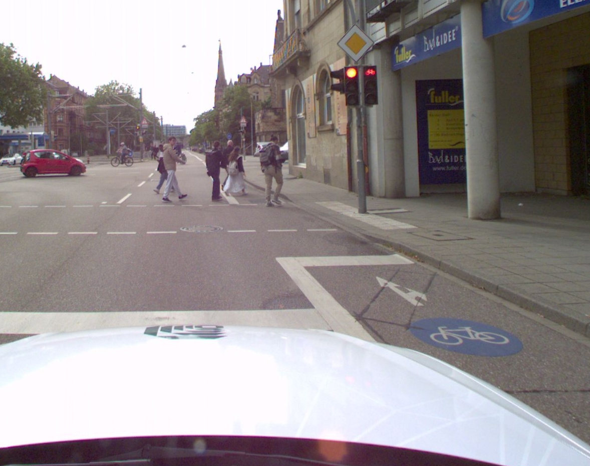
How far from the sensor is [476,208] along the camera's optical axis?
9738 millimetres

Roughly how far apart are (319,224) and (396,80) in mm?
5445

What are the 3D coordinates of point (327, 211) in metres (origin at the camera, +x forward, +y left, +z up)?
(11.20, -0.60, 0.49)

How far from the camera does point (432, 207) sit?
11335 mm

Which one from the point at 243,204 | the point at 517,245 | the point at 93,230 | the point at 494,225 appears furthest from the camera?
the point at 243,204

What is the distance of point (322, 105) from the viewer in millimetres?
17154

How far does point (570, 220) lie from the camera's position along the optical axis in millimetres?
9499

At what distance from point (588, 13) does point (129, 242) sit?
11032 millimetres

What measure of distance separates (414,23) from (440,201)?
4.05 meters

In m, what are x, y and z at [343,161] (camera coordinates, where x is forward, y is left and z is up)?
(15.13, -1.34, 2.13)

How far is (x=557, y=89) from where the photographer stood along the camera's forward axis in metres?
12.9

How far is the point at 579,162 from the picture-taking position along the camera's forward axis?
1311cm

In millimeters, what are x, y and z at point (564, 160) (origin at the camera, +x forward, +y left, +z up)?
(13144, -6080, 1810)

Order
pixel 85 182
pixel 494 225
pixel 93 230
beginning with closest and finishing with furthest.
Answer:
pixel 93 230 → pixel 494 225 → pixel 85 182

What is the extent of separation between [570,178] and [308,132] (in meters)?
8.36

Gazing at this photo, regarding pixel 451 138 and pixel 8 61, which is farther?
pixel 8 61

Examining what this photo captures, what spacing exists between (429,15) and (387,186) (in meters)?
4.45

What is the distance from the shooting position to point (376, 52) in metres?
12.8

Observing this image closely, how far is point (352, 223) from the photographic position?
9.50m

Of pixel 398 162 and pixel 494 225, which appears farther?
pixel 398 162

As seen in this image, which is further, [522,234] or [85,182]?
[85,182]

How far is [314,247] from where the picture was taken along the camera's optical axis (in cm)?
740

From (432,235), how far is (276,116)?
6589 centimetres
